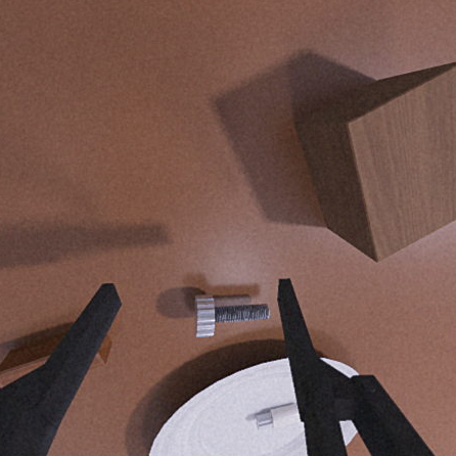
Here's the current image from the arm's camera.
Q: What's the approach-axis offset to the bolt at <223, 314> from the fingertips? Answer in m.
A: about 0.03 m
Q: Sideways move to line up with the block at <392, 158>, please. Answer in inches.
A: 4 in right
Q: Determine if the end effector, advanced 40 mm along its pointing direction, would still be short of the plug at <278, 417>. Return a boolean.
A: false
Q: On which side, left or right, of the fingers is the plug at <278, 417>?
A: right
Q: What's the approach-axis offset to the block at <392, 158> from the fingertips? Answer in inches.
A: about 1 in
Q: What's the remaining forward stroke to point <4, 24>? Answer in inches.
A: about 2 in
